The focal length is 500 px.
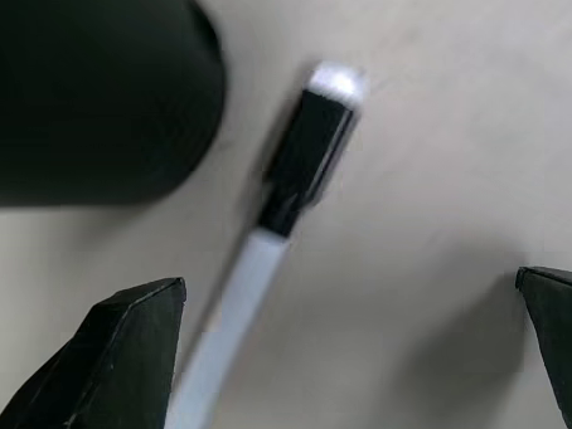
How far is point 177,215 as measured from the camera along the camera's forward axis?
0.12 m

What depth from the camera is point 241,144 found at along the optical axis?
0.400 feet

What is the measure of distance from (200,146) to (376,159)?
41 mm

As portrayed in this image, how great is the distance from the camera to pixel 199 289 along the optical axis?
124mm

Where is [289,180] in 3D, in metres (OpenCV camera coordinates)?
(0.001, -0.007, 0.113)

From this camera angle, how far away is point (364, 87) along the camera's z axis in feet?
0.38

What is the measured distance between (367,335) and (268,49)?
0.235 feet

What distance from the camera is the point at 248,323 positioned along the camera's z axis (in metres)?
0.12

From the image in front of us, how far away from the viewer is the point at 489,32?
10.9 cm

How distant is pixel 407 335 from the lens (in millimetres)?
111

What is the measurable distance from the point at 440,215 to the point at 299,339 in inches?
1.72

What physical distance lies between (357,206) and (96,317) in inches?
2.46

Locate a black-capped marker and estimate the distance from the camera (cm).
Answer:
(263, 262), 12.0 cm

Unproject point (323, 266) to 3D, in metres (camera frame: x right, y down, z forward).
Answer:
(0.009, 0.012, 0.116)

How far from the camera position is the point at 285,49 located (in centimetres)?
11.9
